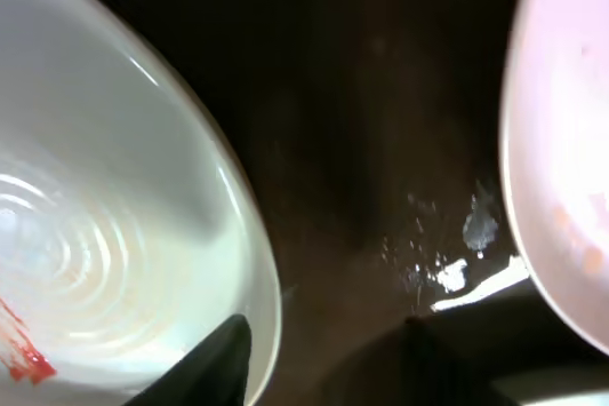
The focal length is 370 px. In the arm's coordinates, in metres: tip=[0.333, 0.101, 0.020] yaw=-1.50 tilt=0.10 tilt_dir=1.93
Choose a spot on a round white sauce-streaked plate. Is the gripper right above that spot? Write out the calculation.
Round white sauce-streaked plate: pixel (96, 223)
Where the gripper would land: (330, 266)
Offset right in the image ≈ -0.073 m
Offset up in the image ≈ 0.015 m
Image right, in the arm's axes = (cos(yaw), sin(yaw)) = (cos(-1.50), sin(-1.50)) = (0.071, -0.997)
Image up, in the arm's axes = (-sin(yaw), cos(yaw)) = (0.997, 0.071)
Move = offset right · image right + offset up · image up = -0.073 · (0.071, -0.997) + 0.015 · (0.997, 0.071) = (0.010, 0.074) m
Target = tip + move = (0.333, 0.101) + (0.010, 0.074) = (0.343, 0.175) m
Length of the move = √(0.010² + 0.074²) = 0.075 m
Lined up (within 0.02 m)? 0.075 ≥ 0.02, so no
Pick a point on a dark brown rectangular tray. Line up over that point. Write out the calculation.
Dark brown rectangular tray: pixel (349, 143)
Where the gripper would land: (330, 266)
Offset right in the image ≈ 0.005 m
Offset up in the image ≈ 0.042 m
Image right, in the arm's axes = (cos(yaw), sin(yaw)) = (cos(-1.50), sin(-1.50)) = (0.071, -0.997)
Image up, in the arm's axes = (-sin(yaw), cos(yaw)) = (0.997, 0.071)
Move = offset right · image right + offset up · image up = 0.005 · (0.071, -0.997) + 0.042 · (0.997, 0.071) = (0.042, -0.002) m
Target = tip + move = (0.333, 0.101) + (0.042, -0.002) = (0.375, 0.099) m
Length of the move = √(0.042² + (-0.002)²) = 0.042 m
Lined up before the move (within 0.02 m)? 0.042 ≥ 0.02, so no
